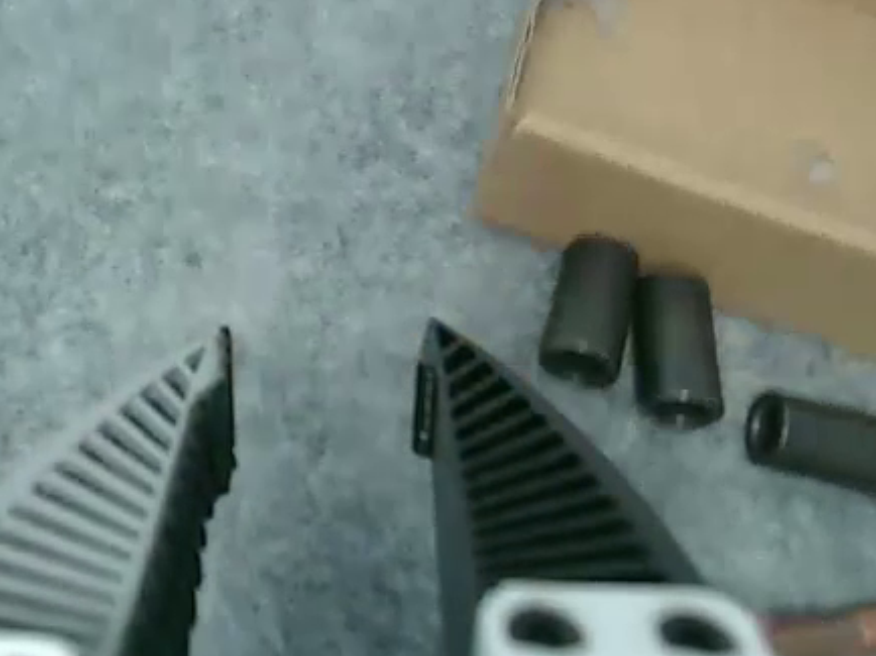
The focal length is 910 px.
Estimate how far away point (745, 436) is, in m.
0.198
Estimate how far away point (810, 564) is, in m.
0.185
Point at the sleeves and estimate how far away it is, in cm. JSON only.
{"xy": [638, 325], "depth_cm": 20.2}
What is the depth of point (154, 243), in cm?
20.6
